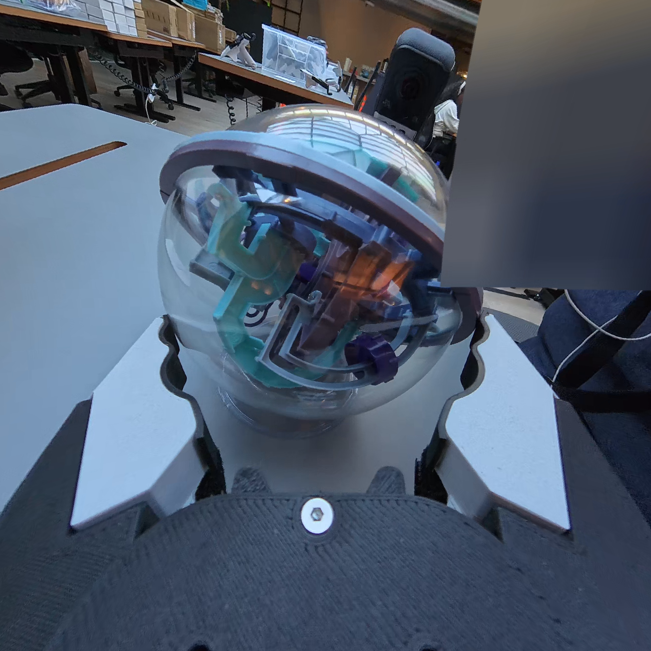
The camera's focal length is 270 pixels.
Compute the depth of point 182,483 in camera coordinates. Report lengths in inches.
2.6
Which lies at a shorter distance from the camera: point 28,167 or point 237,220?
point 237,220
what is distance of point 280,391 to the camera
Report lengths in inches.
4.7
